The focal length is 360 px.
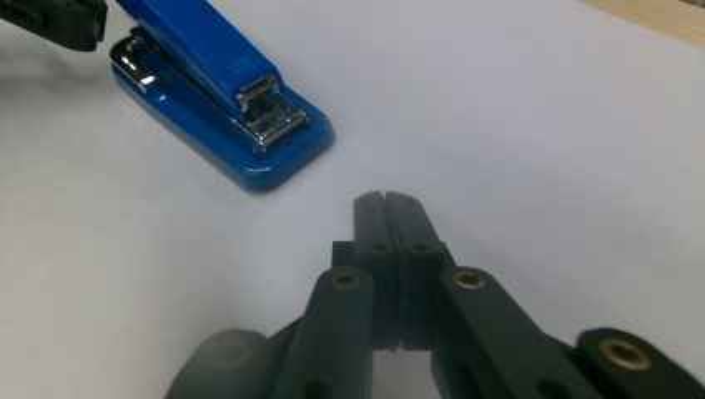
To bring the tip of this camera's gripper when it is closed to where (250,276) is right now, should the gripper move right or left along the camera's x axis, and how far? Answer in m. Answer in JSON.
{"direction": "left", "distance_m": 0.046}

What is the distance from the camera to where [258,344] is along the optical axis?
0.056 metres

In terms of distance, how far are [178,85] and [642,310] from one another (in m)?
0.213

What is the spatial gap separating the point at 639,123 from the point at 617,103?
0.61 inches

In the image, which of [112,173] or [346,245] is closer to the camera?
[346,245]

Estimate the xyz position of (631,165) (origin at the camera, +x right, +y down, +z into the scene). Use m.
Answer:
(0.125, -0.015, 0.161)

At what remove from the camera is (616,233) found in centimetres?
14.1

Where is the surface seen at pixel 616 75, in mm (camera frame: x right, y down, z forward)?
(145, -68, 197)

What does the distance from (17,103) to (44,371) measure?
6.09 inches

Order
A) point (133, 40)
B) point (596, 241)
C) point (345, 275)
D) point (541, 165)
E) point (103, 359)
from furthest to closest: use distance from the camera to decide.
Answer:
point (133, 40)
point (541, 165)
point (596, 241)
point (103, 359)
point (345, 275)

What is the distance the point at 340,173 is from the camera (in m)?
0.161

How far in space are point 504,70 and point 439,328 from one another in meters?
0.176

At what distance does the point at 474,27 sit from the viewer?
0.747 ft

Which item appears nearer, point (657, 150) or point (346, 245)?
point (346, 245)

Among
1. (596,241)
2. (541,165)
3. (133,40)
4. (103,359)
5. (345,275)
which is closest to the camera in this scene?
(345,275)

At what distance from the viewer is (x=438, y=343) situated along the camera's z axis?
7.4 centimetres

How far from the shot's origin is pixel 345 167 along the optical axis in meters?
0.163

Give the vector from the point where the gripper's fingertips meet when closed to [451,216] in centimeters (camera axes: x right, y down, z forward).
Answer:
(3.2, 0.1, 3.4)

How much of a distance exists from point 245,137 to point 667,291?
169 millimetres

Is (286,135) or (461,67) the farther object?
(461,67)

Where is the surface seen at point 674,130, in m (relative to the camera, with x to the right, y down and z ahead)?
(0.155, -0.033, 0.172)

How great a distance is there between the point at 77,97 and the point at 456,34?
22.2 cm

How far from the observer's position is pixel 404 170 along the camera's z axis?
162 millimetres

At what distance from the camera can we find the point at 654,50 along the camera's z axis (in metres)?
0.210

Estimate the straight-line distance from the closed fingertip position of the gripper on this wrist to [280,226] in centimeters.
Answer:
5.0

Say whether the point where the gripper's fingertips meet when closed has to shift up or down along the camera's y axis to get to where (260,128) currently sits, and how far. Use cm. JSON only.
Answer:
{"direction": "up", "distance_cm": 3.6}

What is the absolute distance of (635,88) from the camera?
19.0 cm
